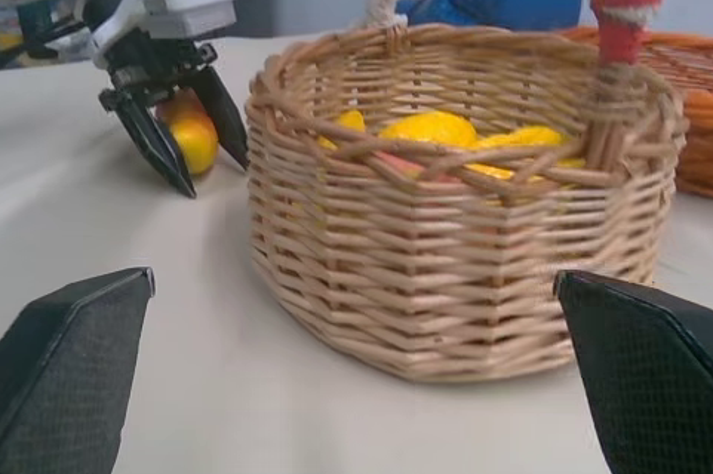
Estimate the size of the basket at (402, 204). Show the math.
Actual size ≈ 17.0 cm
Opposite edges: (251, 204), (669, 204)
Apparent size = 669 − 251 = 418 px
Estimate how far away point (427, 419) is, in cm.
21.7
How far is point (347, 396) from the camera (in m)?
0.228
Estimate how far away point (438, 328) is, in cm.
21.7
